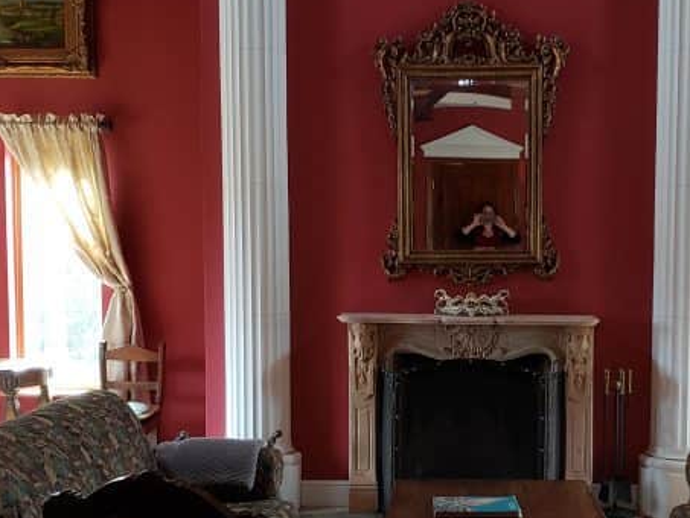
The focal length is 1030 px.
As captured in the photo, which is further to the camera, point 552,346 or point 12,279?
point 12,279

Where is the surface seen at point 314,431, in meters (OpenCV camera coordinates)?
(-0.19, 1.12, 6.66)

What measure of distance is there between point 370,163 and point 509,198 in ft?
2.98

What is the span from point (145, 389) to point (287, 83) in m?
2.28

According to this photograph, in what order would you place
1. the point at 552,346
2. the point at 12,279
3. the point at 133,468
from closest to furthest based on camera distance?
the point at 133,468, the point at 552,346, the point at 12,279

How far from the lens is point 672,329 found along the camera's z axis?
6258 millimetres

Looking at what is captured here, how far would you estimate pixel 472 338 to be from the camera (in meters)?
6.31

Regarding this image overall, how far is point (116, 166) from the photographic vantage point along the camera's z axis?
732 centimetres

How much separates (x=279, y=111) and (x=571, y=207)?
193 cm

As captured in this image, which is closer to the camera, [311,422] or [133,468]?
[133,468]

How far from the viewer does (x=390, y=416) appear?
250 inches

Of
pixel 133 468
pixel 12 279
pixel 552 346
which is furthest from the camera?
pixel 12 279

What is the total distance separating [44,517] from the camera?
2.33m

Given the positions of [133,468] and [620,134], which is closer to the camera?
[133,468]

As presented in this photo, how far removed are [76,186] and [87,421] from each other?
3237mm

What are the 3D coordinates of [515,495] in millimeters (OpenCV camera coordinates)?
(689, 957, 4077)

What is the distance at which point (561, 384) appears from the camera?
6.32m

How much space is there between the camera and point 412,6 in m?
6.60

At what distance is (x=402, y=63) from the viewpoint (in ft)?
21.3

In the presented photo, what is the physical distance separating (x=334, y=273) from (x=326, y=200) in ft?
1.53

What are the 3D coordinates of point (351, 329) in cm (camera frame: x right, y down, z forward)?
(5, 44, 641)

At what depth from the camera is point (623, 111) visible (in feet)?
21.2

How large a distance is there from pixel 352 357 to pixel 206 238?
116 centimetres
